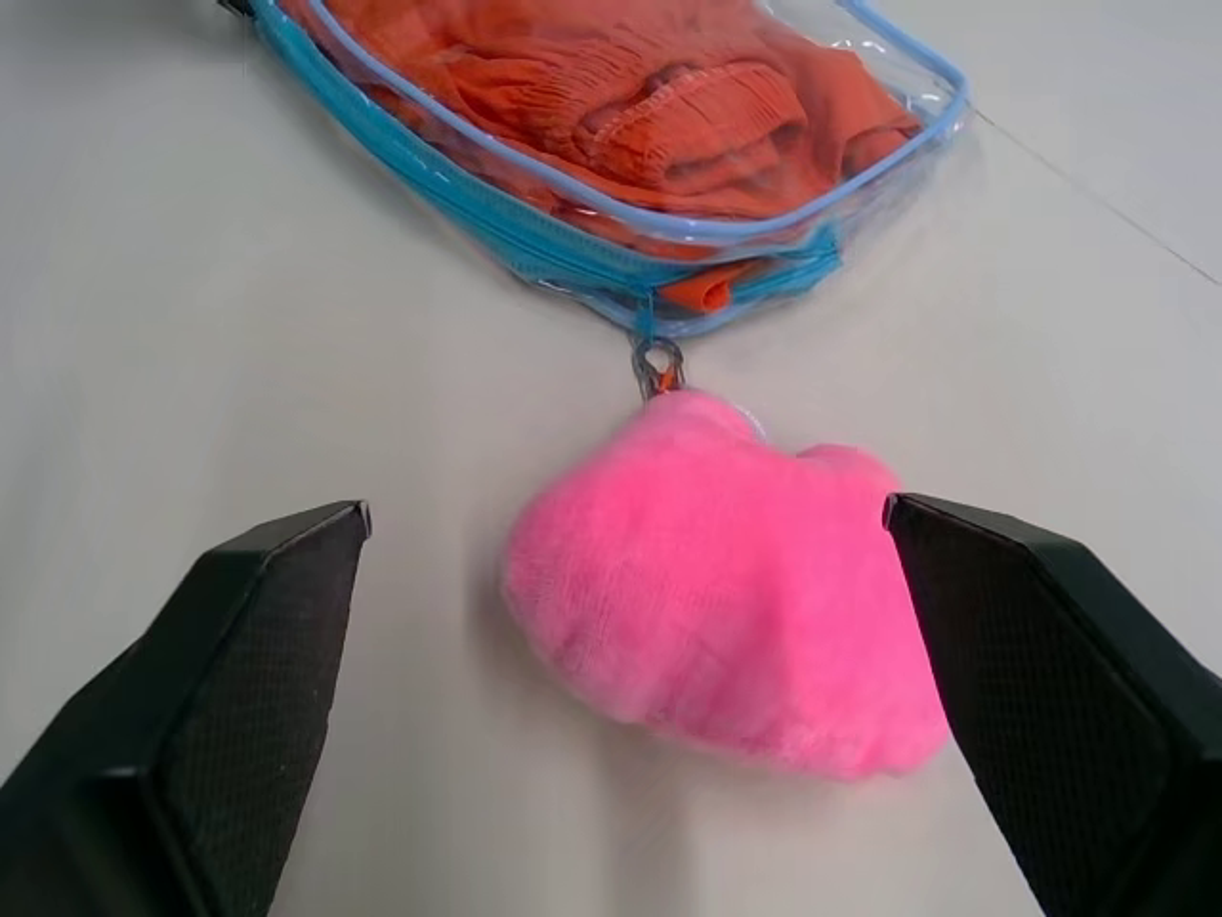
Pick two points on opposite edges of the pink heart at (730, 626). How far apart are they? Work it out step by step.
Real size ≈ 6.0 cm
Edges: (693, 743), (787, 454)
Apparent size = √((787 − 693)² + (743 − 454)²) = 304 px
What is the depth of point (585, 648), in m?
0.133
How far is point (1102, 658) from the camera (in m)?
0.062
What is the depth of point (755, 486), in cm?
14.5
